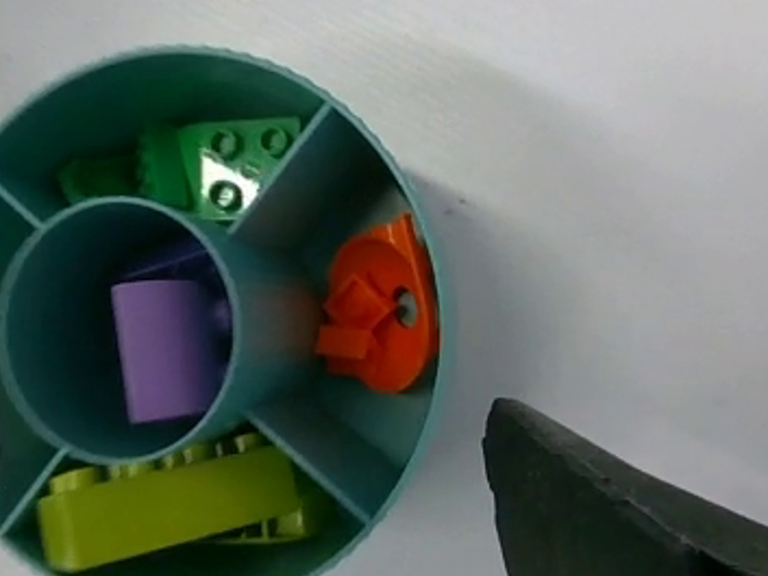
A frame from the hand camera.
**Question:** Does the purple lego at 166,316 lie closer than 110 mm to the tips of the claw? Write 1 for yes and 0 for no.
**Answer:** 1

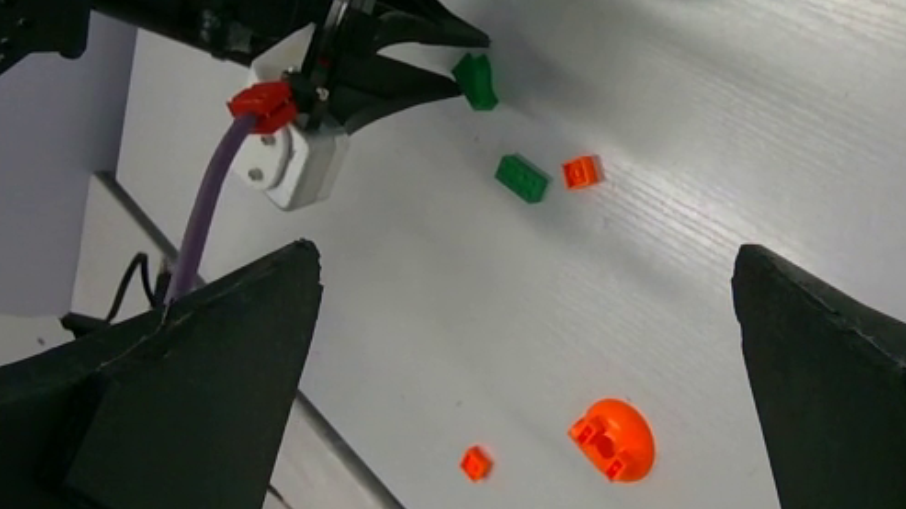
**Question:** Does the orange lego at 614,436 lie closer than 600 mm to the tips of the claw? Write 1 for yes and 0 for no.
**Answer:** 1

